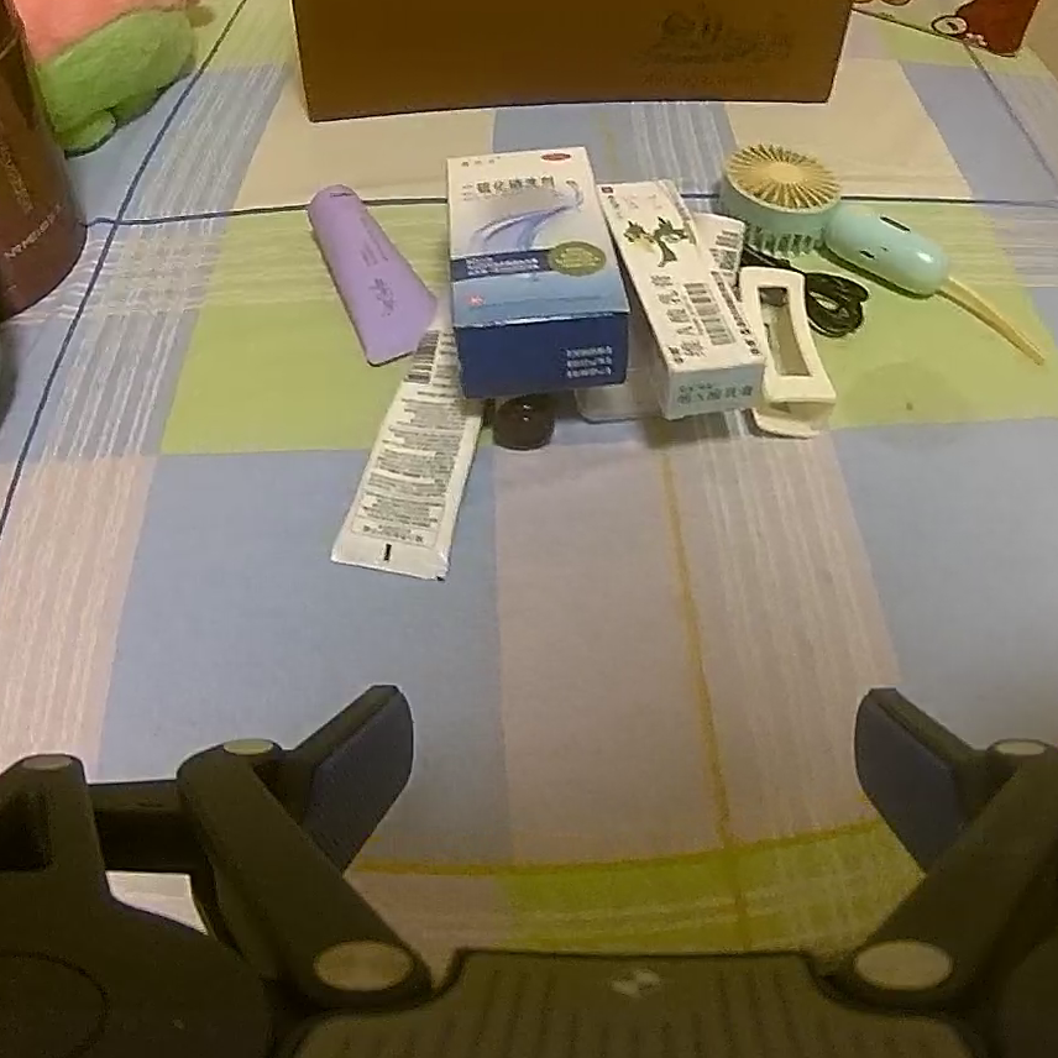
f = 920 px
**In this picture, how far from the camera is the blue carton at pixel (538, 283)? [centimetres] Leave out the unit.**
34.1

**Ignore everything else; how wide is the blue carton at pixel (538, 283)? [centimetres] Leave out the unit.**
6.5

